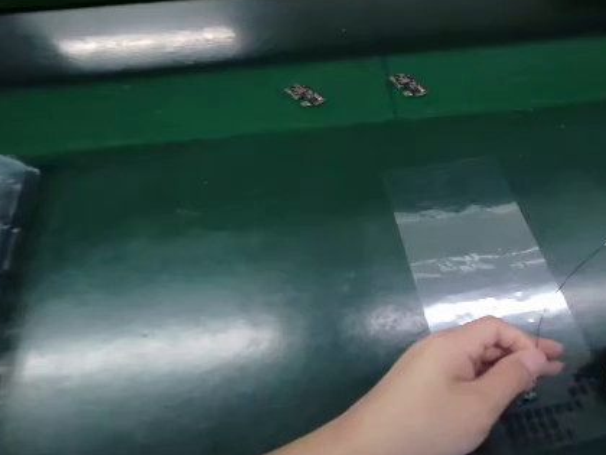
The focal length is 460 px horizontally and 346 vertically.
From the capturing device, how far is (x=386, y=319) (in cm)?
36.4

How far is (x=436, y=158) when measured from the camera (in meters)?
0.41

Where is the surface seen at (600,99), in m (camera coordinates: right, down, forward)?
(0.298, -0.164, 0.391)

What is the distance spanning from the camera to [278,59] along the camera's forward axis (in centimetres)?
50.4

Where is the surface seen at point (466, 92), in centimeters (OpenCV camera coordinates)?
(16.6, -18.1, 42.9)

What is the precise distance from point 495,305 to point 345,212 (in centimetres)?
15.4

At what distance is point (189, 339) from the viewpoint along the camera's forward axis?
39.5cm

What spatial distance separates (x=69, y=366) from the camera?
41.0cm

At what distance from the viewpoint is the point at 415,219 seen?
389mm

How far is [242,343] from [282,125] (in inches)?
9.82

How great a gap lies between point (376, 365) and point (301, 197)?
181 millimetres

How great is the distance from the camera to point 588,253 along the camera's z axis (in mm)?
346

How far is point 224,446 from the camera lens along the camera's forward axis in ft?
1.19

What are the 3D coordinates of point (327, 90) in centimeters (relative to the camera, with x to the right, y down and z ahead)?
(2.5, -19.2, 47.2)

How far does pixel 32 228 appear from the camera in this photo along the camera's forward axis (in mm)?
463

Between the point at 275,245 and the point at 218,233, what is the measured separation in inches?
2.06
